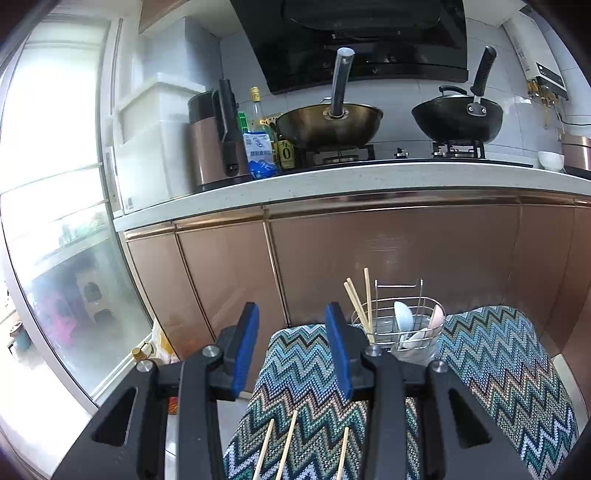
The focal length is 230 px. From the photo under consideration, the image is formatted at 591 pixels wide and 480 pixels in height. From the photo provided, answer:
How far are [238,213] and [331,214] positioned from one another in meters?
0.19

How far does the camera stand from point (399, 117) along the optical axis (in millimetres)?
763

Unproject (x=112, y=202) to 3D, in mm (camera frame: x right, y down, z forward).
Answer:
(-734, -189, 693)

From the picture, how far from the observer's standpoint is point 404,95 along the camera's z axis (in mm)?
715

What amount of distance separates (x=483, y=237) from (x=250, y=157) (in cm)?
63.9

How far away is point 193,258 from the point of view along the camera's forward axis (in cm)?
54.6

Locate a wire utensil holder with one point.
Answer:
(402, 325)

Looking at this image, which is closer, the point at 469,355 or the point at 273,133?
the point at 469,355

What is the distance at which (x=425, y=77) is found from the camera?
2.076 ft

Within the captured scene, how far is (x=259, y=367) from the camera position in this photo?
2.125ft

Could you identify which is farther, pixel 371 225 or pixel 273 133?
pixel 273 133

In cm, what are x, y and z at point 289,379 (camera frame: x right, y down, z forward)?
(-0.7, 23.9, 36.6)

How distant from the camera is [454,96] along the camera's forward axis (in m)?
0.36

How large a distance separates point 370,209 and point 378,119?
13.58 inches

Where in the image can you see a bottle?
[142,356]

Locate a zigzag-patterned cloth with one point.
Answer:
[498, 369]

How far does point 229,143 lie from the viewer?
0.46 metres

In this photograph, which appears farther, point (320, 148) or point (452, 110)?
point (320, 148)

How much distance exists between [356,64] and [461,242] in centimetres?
79.3

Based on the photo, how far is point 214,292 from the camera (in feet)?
1.87
